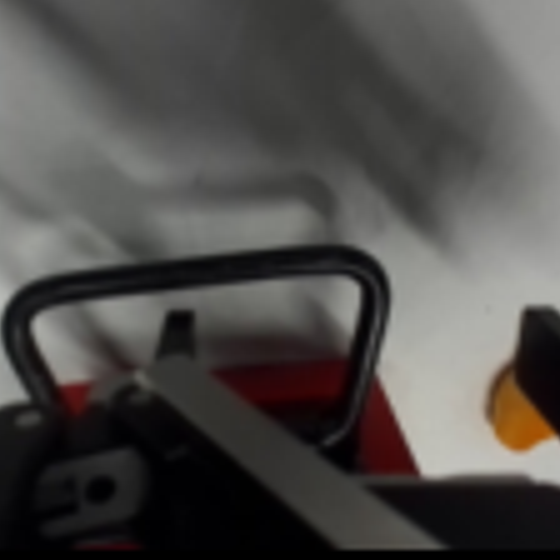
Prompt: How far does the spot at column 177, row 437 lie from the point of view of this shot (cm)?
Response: About 9.9 cm

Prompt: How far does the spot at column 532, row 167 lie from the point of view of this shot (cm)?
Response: About 18.6 cm

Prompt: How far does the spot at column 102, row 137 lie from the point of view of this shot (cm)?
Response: About 16.0 cm

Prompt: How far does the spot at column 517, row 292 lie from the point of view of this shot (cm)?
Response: About 21.6 cm

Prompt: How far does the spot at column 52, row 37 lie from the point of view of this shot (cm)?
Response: About 14.3 cm

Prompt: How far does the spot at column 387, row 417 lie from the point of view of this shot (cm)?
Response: About 19.1 cm

